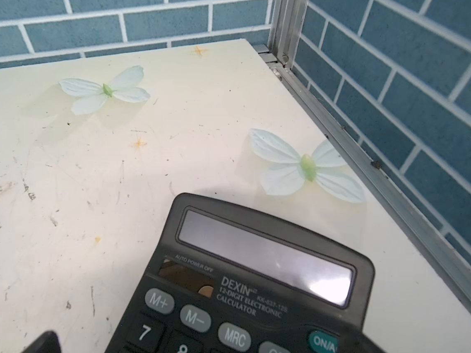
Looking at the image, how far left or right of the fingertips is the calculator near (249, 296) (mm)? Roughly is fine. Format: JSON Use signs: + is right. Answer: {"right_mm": 32}
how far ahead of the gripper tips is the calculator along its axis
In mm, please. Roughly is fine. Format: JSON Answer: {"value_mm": 49}
